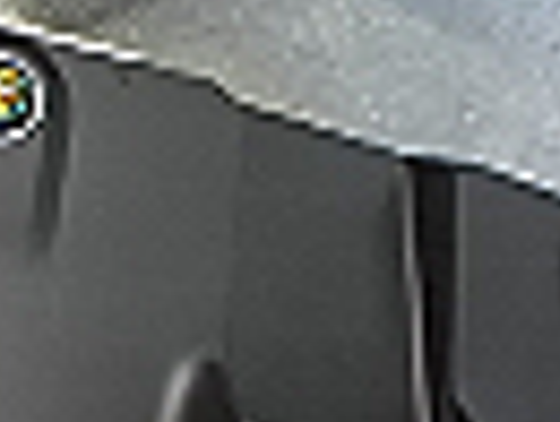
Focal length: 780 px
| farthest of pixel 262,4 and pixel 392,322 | pixel 262,4 |
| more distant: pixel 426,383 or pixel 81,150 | pixel 426,383 |
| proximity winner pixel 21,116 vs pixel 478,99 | pixel 21,116 |
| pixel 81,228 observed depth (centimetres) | 47 |
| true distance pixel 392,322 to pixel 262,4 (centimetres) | 45 |
